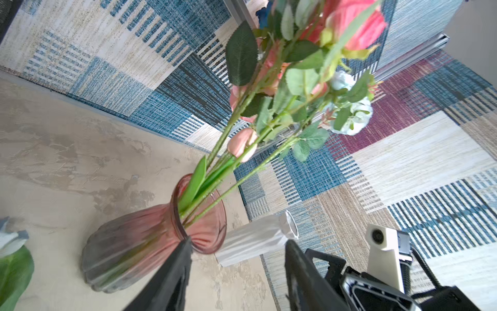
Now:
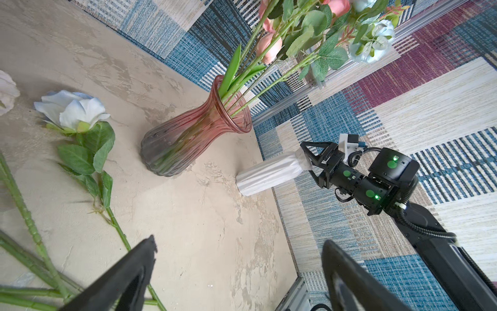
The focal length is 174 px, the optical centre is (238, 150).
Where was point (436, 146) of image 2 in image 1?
[414, 197]
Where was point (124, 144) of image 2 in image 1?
[55, 260]
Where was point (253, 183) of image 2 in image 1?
[233, 254]
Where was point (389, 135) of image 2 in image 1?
[369, 183]
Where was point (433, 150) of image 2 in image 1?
[412, 200]
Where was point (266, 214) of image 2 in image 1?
[250, 279]
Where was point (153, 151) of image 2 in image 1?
[97, 266]
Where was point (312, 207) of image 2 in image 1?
hidden
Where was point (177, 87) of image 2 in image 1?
[142, 149]
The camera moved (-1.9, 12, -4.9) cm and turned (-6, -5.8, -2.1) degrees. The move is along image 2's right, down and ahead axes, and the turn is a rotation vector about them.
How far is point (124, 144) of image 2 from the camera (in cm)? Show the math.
Match in image 1: (55, 260)
Lens distortion: small, but non-square pixels can throw off triangulation
Depth ≈ 33.4 cm
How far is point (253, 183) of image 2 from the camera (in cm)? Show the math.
Match in image 1: (233, 254)
Lens distortion: small, but non-square pixels can throw off triangulation
Depth ≈ 56.4 cm
